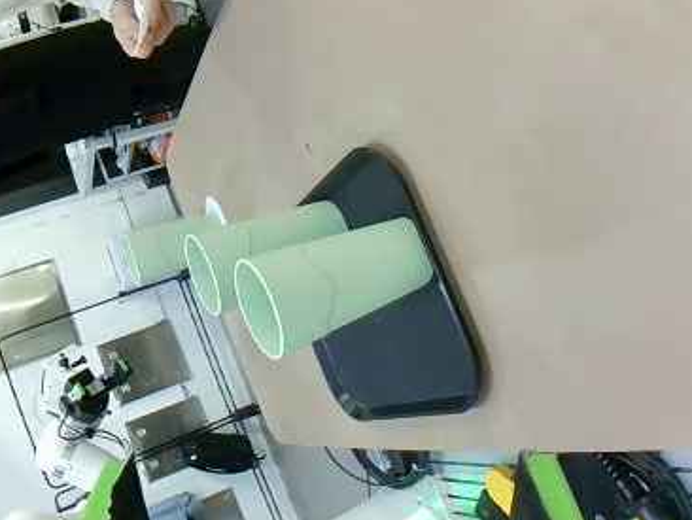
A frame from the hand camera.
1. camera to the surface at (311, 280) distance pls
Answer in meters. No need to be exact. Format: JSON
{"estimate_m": 0.54}
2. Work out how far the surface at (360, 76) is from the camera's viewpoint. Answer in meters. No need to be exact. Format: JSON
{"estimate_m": 0.61}
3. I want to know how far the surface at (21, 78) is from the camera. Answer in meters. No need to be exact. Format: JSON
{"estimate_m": 2.17}
